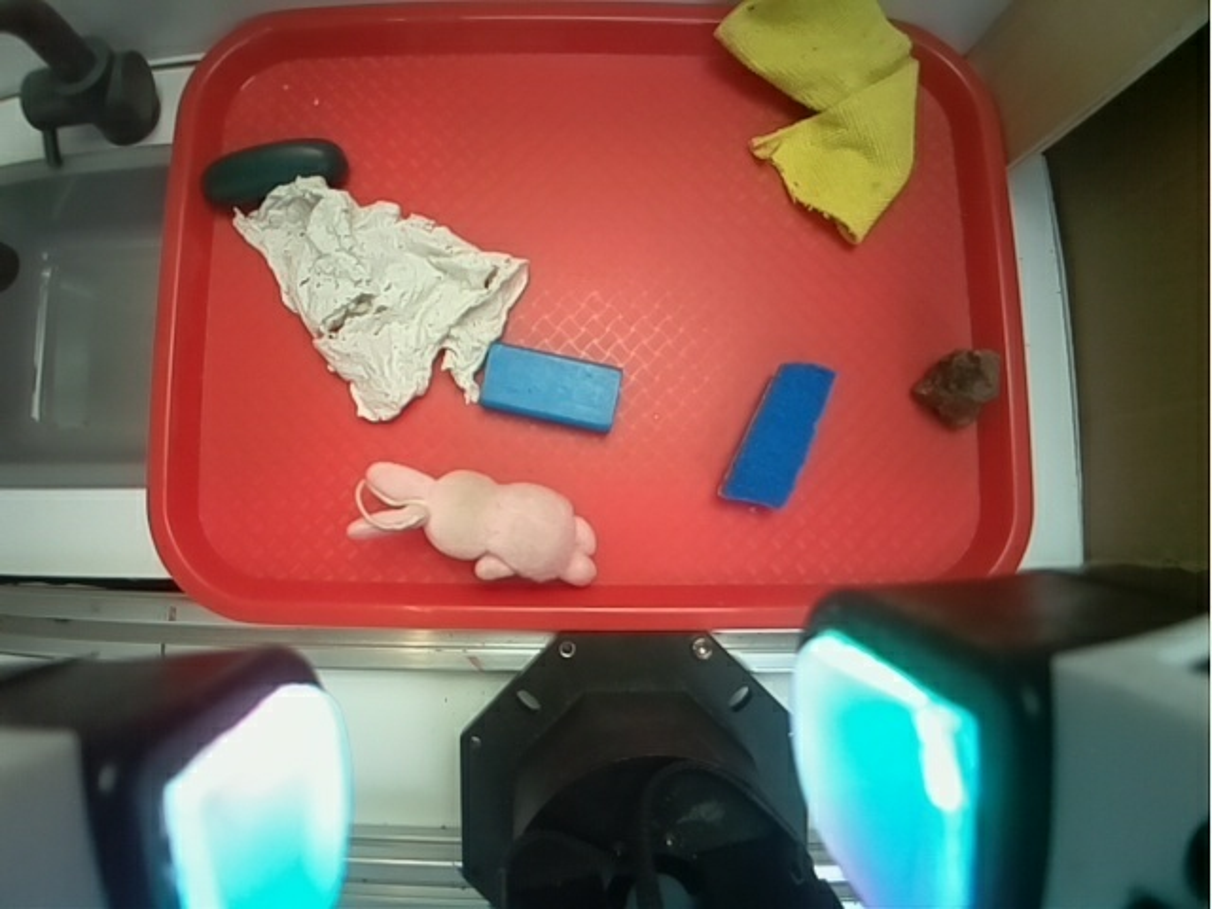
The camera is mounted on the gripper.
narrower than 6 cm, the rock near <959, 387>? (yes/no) Yes
